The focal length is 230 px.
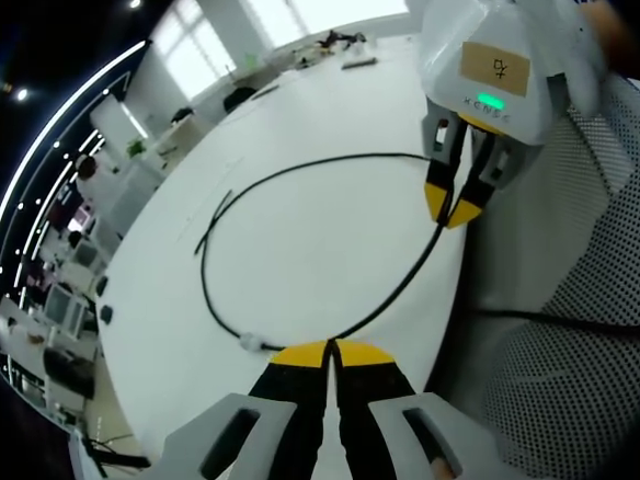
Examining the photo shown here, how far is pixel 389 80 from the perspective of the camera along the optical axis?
1.916 feet

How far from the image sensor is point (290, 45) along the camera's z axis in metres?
1.800

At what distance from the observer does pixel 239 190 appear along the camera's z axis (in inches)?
19.67

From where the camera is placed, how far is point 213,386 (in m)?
0.248

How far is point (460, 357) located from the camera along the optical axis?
0.553 feet

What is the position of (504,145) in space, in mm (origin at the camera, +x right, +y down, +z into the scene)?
(114, -59, 101)

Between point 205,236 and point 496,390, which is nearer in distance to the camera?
point 496,390

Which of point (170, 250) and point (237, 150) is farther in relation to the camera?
point (237, 150)

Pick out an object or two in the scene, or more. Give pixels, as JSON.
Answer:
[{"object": "tan label", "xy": [493, 72]}, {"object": "white rounded housing", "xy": [524, 27]}, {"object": "green light", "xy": [490, 103]}]

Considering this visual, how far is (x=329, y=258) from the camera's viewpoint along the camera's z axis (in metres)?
0.298

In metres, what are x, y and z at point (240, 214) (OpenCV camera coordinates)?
(-0.158, -0.050, 0.439)

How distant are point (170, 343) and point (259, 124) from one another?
737 mm

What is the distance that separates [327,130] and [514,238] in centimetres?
44.9

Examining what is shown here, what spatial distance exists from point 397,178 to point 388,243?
11.9 centimetres

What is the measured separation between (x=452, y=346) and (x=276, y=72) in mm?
2757

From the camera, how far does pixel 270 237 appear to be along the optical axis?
36.6 cm

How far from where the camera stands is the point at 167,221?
60.4 cm

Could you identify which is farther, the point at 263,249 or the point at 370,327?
the point at 263,249
